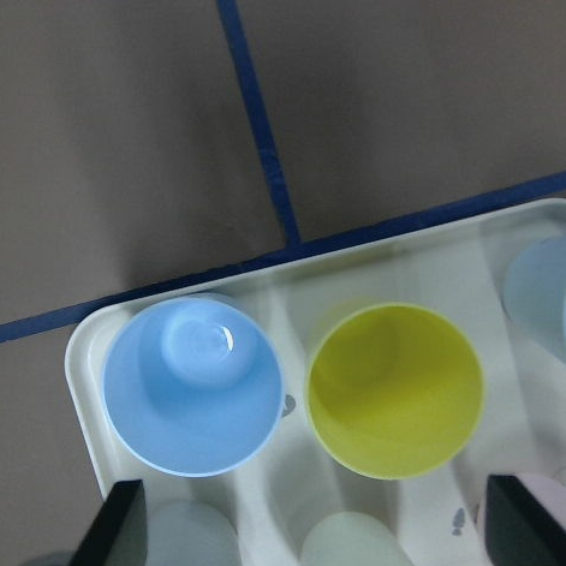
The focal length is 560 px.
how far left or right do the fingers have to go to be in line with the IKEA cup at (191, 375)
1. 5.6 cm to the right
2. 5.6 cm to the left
2.

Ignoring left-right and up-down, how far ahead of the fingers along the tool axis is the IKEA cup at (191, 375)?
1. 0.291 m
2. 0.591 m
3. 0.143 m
3.

